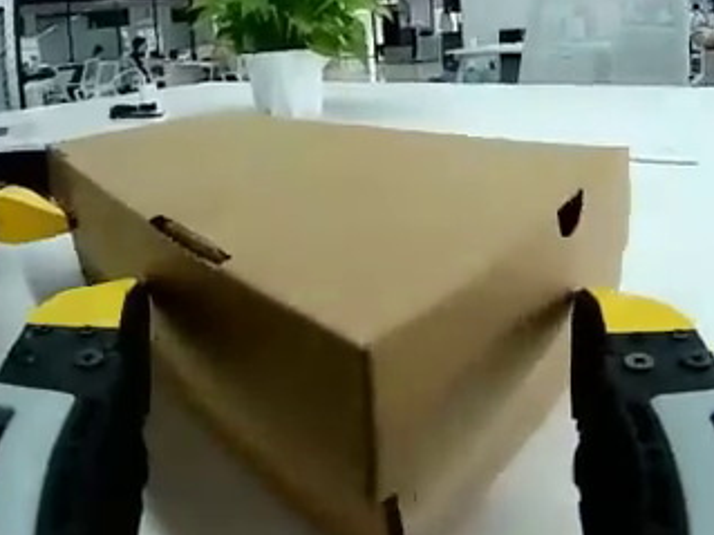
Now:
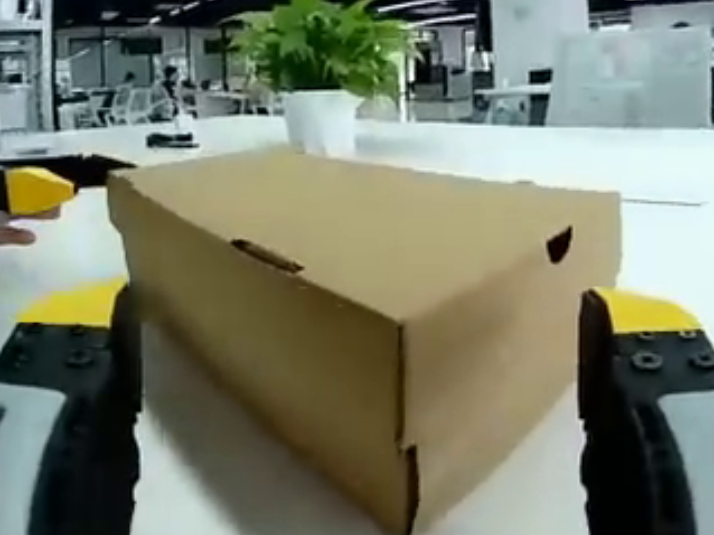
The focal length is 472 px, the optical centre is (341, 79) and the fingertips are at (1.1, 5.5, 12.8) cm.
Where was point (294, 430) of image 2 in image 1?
[260, 455]
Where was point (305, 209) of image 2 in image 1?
[268, 178]
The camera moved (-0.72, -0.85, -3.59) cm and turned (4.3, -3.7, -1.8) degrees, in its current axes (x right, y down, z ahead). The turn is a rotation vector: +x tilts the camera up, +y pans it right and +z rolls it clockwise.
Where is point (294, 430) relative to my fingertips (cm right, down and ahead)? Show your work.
Match in image 1: (260, 455)
Lens distortion: large, but it mostly cancels out here
Without the rotation = (260, 455) rotated by (-4.3, 3.7, 1.8) degrees = (274, 510)
Disparity in y = 510 - 430 = 80 px
Pixels from centre = 510 - 79 = 431 px
Depth = (focal length × move down - pixels from centre × move ahead) / disparity = (472 × (-0.85) - 431 × (-3.59)) / 80 = (-401.2 - (-1547.29)) / 80 = 1146.09 / 80 = 14.3 cm
Right of the camera ≈ -1.8 cm
Down from the camera ≈ 13.5 cm
From the fingertips = (right, down, depth) - fingertips = (-1.8, 13.5, 14.3) - (1.1, 5.5, 12.8) = (-2.9, 8.0, 1.5) cm
Between the fingers? no
